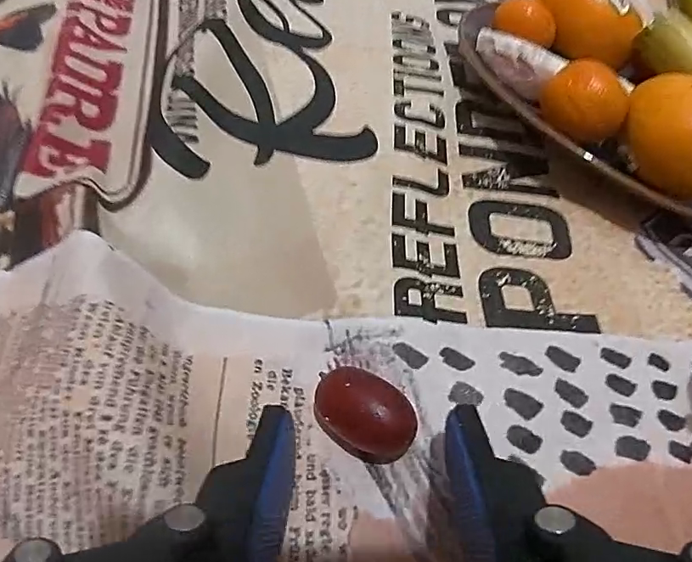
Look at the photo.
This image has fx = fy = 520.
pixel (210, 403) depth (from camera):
134 millimeters
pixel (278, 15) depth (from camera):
253 millimeters
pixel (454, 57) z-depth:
250 millimeters
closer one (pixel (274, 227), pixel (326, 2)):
pixel (274, 227)
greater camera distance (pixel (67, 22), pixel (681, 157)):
pixel (67, 22)
